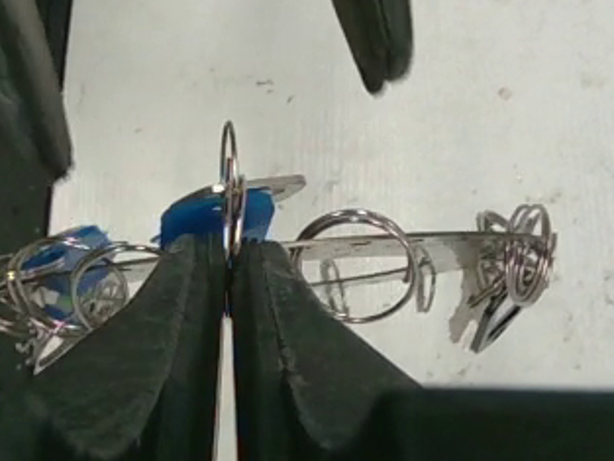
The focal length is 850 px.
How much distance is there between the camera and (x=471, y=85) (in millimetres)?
468

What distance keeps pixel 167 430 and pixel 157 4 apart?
0.41 meters

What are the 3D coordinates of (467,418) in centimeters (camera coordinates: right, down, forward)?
(0.6, 0.7, 3.5)

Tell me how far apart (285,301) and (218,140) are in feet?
1.12

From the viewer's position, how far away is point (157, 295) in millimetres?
113

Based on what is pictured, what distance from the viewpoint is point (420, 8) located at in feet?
1.55

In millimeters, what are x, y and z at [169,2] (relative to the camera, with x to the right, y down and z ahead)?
(-77, -127, 460)

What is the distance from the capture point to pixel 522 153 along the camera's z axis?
1.518ft

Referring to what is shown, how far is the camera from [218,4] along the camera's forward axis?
1.518ft

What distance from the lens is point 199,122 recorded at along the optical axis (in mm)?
449

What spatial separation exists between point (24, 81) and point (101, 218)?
334 millimetres

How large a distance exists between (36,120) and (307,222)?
33.6cm

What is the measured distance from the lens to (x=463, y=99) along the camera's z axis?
0.47m

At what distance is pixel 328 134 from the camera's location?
45.5 cm

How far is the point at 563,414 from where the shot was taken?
3.5 cm

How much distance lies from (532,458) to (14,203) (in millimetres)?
425

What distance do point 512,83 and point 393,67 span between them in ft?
1.20

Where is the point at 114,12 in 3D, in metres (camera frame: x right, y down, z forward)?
(-0.107, -0.120, 0.456)
